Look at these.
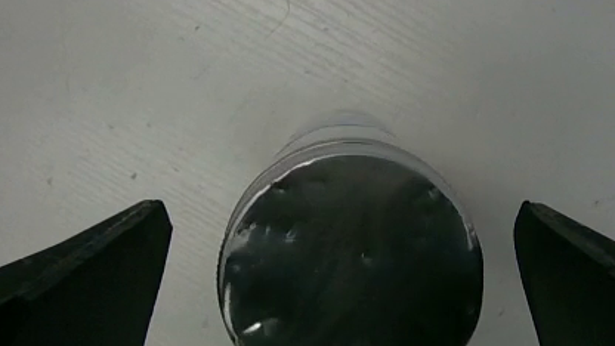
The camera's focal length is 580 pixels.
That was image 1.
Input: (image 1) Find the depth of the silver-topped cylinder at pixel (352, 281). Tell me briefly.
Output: Its depth is about 119 mm.
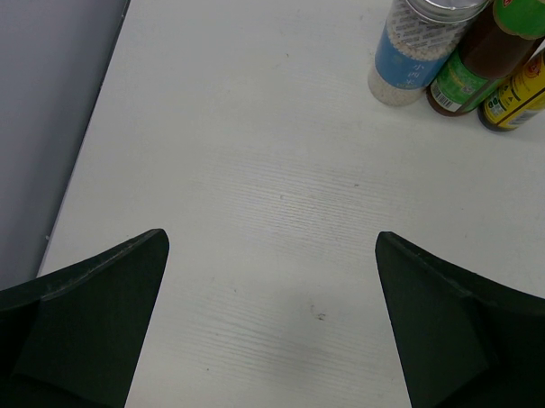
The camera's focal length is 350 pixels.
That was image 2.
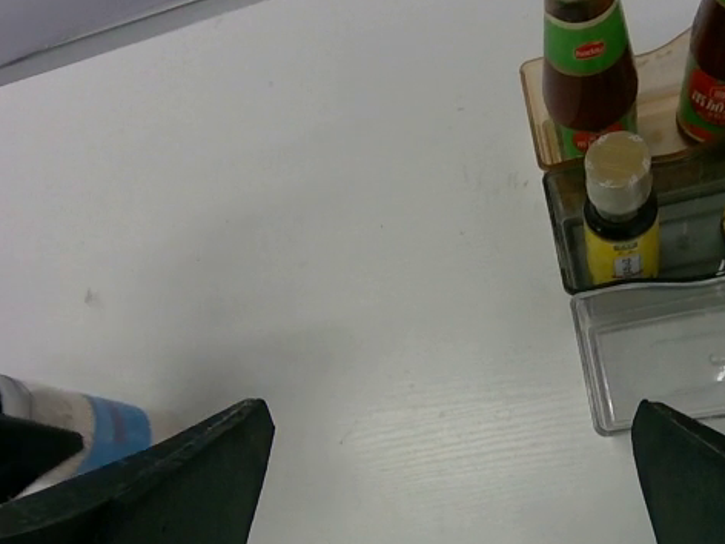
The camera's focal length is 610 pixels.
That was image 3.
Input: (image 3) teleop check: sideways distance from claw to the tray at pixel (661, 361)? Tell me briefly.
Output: About 133 mm right.
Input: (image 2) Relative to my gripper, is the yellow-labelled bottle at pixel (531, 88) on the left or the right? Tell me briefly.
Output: Right.
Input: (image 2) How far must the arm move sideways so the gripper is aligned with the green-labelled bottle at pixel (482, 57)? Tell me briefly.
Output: For the green-labelled bottle at pixel (482, 57): 151 mm right.
